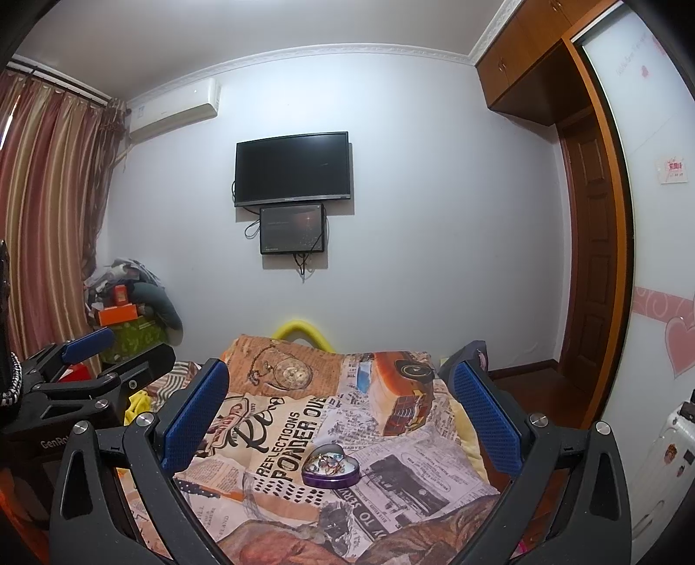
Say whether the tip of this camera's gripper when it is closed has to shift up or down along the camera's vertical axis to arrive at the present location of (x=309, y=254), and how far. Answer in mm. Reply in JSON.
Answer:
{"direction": "up", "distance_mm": 236}

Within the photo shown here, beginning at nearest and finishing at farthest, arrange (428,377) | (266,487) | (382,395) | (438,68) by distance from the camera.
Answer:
(266,487) → (382,395) → (428,377) → (438,68)

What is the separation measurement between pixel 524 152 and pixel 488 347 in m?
1.50

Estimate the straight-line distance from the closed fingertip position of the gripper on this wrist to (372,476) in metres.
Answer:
0.41

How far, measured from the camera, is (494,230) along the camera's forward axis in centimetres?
157.5

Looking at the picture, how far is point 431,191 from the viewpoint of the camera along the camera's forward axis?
1.56m

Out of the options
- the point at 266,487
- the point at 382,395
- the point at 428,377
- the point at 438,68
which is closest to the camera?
the point at 266,487

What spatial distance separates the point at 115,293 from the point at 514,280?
2.66 meters

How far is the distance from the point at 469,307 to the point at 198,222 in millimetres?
1934

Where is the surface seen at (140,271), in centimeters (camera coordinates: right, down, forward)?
(-139.4, -11.2, 152.0)

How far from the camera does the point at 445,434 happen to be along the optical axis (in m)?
0.54

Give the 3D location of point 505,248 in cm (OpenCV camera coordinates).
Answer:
(115.5, -26.9, 158.6)

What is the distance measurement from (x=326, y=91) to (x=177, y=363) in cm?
190.8

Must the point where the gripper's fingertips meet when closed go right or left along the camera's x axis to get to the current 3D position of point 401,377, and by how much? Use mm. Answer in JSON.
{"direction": "right", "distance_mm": 212}

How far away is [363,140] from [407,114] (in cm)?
37.7

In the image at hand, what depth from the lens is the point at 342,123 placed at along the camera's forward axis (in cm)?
152.6

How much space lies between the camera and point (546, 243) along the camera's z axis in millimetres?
1563

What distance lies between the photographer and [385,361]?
96.4cm

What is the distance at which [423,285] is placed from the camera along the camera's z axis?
64.54 inches

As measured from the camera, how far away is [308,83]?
4.890 feet

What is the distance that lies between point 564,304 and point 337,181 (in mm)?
1964

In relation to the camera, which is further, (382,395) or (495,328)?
(495,328)

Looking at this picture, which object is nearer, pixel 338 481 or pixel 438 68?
pixel 338 481

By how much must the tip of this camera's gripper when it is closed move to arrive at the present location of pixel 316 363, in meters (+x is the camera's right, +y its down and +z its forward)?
(-0.083, 0.249, 0.851)

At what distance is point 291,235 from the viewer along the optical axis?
1.56m

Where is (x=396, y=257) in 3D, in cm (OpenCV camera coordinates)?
(35.8, -18.4, 162.4)

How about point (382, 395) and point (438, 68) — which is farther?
point (438, 68)
